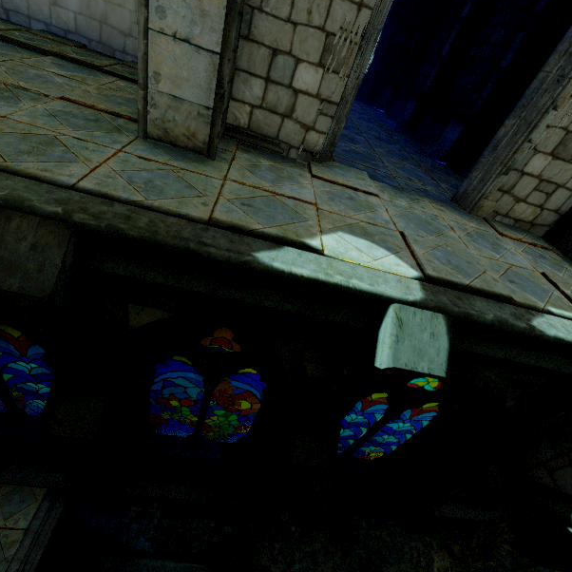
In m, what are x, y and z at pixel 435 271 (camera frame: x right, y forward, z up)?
(1.53, 3.13, 0.15)

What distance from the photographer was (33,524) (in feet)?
17.1

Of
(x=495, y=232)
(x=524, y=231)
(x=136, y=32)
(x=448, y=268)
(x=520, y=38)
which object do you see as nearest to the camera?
(x=448, y=268)

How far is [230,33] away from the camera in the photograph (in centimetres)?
292

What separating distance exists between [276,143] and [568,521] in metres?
6.88

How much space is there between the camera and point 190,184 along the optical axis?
119 inches

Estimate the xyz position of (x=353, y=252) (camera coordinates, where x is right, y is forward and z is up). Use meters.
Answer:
(0.67, 3.00, 0.33)

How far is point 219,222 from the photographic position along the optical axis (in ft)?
8.53

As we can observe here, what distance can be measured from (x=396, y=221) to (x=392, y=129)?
7.85m

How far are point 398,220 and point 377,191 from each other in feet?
2.98

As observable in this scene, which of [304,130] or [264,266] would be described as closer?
[264,266]

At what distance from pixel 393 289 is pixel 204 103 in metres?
2.79

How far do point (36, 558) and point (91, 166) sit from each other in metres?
6.65

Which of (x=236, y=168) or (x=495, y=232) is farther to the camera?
(x=495, y=232)

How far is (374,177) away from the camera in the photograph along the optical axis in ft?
17.0

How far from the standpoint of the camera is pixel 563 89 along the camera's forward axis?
163 inches

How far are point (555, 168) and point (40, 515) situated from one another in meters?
10.5

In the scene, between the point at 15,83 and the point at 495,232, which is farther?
the point at 495,232

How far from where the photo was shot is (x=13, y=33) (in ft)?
16.3

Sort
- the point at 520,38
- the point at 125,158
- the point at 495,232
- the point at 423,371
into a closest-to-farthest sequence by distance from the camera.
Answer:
the point at 423,371, the point at 125,158, the point at 495,232, the point at 520,38

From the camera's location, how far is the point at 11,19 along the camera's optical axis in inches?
221

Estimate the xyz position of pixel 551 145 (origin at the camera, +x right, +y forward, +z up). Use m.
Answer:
(3.97, 4.62, 2.09)

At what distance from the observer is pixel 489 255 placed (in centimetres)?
409
